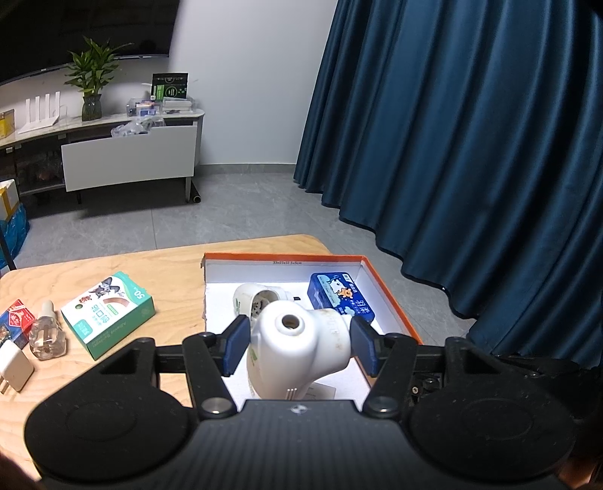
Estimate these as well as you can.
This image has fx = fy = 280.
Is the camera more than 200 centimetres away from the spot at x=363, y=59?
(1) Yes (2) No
2
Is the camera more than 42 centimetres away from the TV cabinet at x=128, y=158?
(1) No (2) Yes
2
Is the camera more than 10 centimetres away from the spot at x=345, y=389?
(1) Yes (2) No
1
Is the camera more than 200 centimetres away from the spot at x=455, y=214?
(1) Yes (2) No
2
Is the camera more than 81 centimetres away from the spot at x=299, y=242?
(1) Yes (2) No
2
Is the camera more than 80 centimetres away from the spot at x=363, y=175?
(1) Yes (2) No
1
